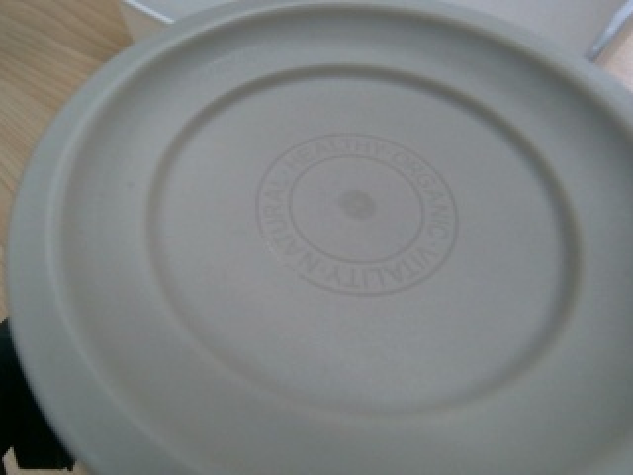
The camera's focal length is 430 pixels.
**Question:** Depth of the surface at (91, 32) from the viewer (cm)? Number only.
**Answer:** 28.0

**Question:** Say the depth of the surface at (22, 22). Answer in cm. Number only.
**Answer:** 28.8

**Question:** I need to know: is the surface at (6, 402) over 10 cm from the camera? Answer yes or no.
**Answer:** no

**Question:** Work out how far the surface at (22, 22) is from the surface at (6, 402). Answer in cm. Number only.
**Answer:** 33.3

